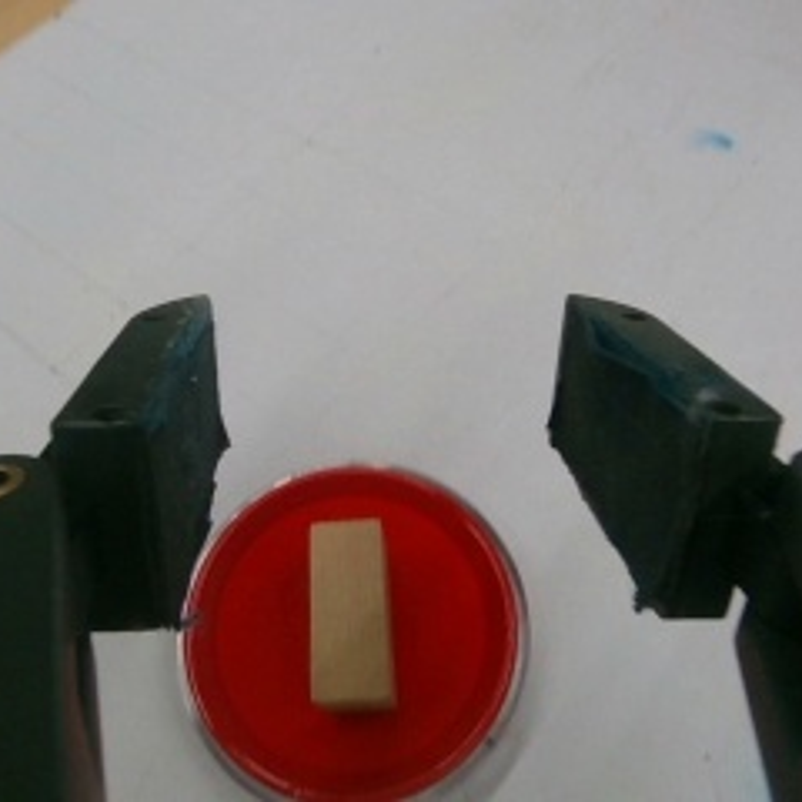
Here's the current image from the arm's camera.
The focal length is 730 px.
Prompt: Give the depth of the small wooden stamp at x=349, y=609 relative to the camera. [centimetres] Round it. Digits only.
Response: 14

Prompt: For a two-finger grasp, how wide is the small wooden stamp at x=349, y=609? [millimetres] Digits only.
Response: 15

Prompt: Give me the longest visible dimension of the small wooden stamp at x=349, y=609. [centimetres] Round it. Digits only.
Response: 4

